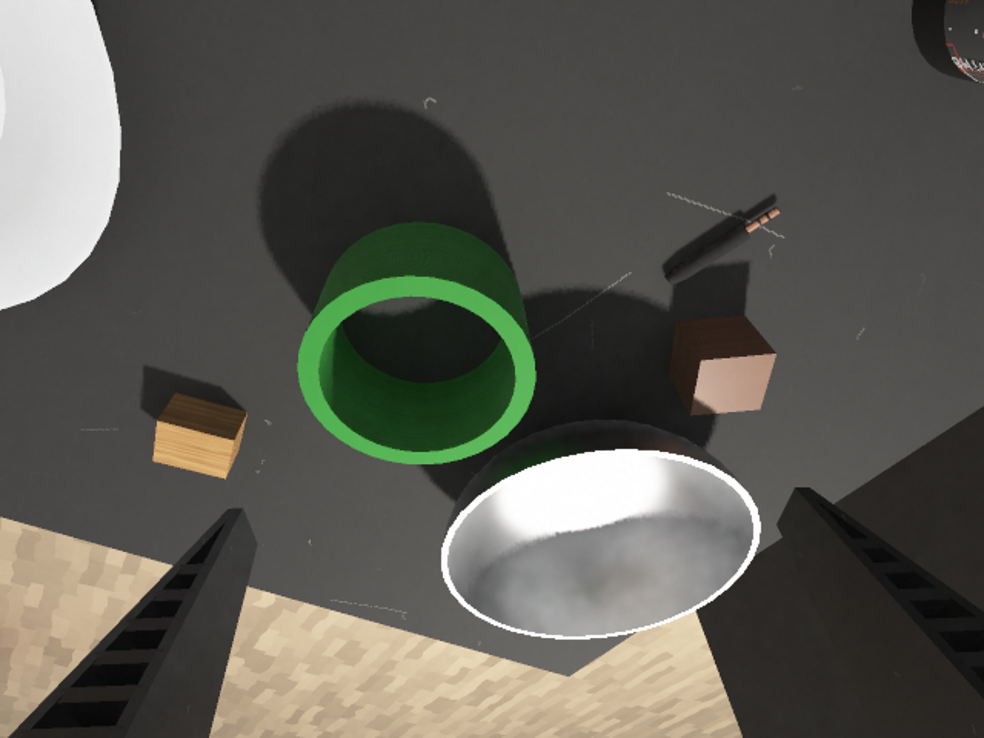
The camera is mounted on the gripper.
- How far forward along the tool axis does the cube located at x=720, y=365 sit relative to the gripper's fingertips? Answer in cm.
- 11.5 centimeters
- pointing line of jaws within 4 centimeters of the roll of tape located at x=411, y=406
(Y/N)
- N
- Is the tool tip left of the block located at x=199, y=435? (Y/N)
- N
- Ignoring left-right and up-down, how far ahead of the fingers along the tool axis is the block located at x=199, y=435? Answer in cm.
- 12.8 centimeters
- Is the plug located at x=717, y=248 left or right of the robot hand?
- Right
